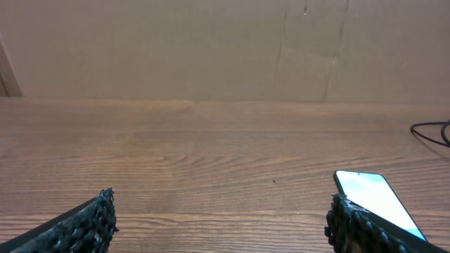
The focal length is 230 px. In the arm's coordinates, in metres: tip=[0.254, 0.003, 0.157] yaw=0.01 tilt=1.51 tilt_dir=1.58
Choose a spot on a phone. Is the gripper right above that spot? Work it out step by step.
Phone: pixel (366, 188)
Spot straight below the gripper: below the image
Error right in the image ~ 0.215 m
Error up in the image ~ 0.178 m
Image right, in the arm's axes = (cos(yaw), sin(yaw)) = (cos(0.01), sin(0.01)) = (1.000, 0.010)
Image up, in the arm's axes = (-sin(yaw), cos(yaw)) = (-0.010, 1.000)
Move = error right * image right + error up * image up = 0.215 * (1.000, 0.010) + 0.178 * (-0.010, 1.000) = (0.213, 0.180) m
Goal = tip + move = (0.254, 0.003) + (0.213, 0.180) = (0.467, 0.183) m
Distance to move = sqrt(0.213**2 + 0.180**2) = 0.279 m
Lined up (within 0.02 m)? 0.279 >= 0.02, so no
